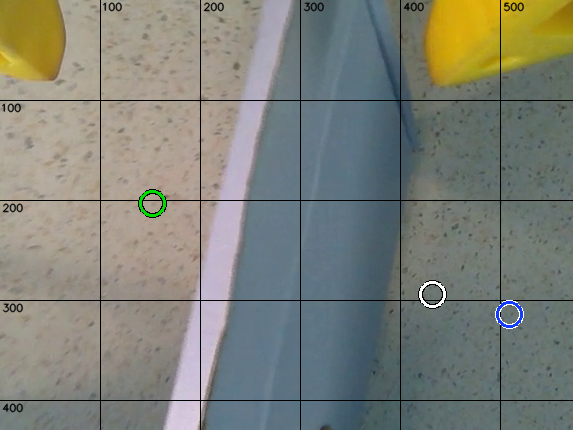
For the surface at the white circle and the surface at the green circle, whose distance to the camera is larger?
the surface at the white circle
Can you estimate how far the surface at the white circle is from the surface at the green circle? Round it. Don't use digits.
eighteen centimetres
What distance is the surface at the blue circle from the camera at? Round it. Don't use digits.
thirty-one centimetres
